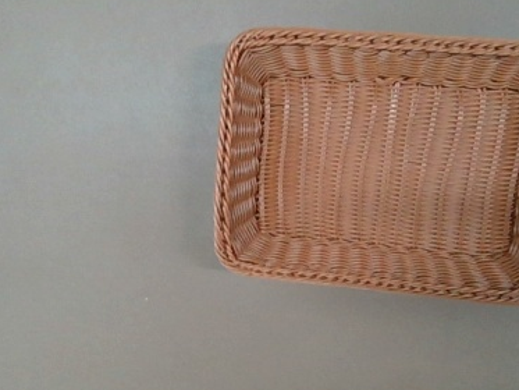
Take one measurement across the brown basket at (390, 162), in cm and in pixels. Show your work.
Physical size ≈ 24.4 cm
Opposite edges: (396, 289), (413, 35)
Apparent size = √((413 - 396)² + (289 - 35)²) = 255 px
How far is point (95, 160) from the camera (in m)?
0.632
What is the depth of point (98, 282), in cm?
65.9
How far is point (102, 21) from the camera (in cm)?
60.2
